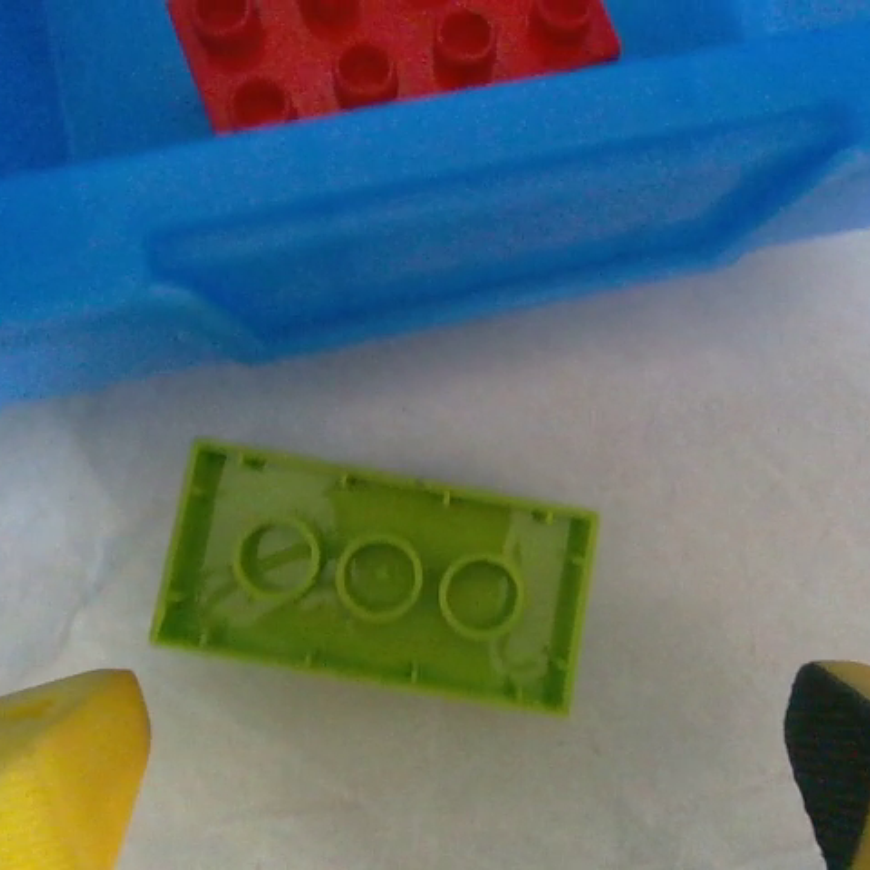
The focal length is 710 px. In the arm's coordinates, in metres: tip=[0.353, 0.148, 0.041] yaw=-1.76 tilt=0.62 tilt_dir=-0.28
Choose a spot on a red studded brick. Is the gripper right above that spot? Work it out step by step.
Red studded brick: pixel (414, 44)
Where the gripper would land: (461, 681)
Gap right in the picture ≈ -0.007 m
Gap up in the picture ≈ 0.099 m
Picture right, in the arm's axes = (cos(yaw), sin(yaw)) = (cos(-1.76), sin(-1.76)) = (-0.188, -0.982)
Picture up, in the arm's axes = (-sin(yaw), cos(yaw)) = (0.982, -0.188)
Move = gap right * picture right + gap up * picture up = -0.007 * (-0.188, -0.982) + 0.099 * (0.982, -0.188) = (0.099, -0.012) m
Goal = tip + move = (0.353, 0.148) + (0.099, -0.012) = (0.452, 0.136) m
Length of the move = sqrt(0.099^2 + (-0.012)^2) = 0.100 m
Lined up (within 0.02 m)? 0.100 >= 0.02, so no
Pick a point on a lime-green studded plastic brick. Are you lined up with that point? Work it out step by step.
Lime-green studded plastic brick: pixel (377, 577)
Where the gripper would land: (461, 681)
Gap right in the picture ≈ -0.012 m
Gap up in the picture ≈ 0.017 m
Picture right, in the arm's axes = (cos(yaw), sin(yaw)) = (cos(-1.76), sin(-1.76)) = (-0.188, -0.982)
Picture up, in the arm's axes = (-sin(yaw), cos(yaw)) = (0.982, -0.188)
Move = gap right * picture right + gap up * picture up = -0.012 * (-0.188, -0.982) + 0.017 * (0.982, -0.188) = (0.019, 0.009) m
Goal = tip + move = (0.353, 0.148) + (0.019, 0.009) = (0.372, 0.157) m
Length of the move = sqrt(0.019^2 + 0.009^2) = 0.021 m
Lined up (within 0.02 m)? 0.021 >= 0.02, so no
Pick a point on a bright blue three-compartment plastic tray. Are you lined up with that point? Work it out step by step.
Bright blue three-compartment plastic tray: pixel (484, 218)
Where the gripper would land: (461, 681)
Gap right in the picture ≈ 0.001 m
Gap up in the picture ≈ 0.056 m
Picture right, in the arm's axes = (cos(yaw), sin(yaw)) = (cos(-1.76), sin(-1.76)) = (-0.188, -0.982)
Picture up, in the arm's axes = (-sin(yaw), cos(yaw)) = (0.982, -0.188)
Move = gap right * picture right + gap up * picture up = 0.001 * (-0.188, -0.982) + 0.056 * (0.982, -0.188) = (0.055, -0.012) m
Goal = tip + move = (0.353, 0.148) + (0.055, -0.012) = (0.408, 0.136) m
Length of the move = sqrt(0.055^2 + (-0.012)^2) = 0.056 m
Lined up (within 0.02 m)? 0.056 >= 0.02, so no
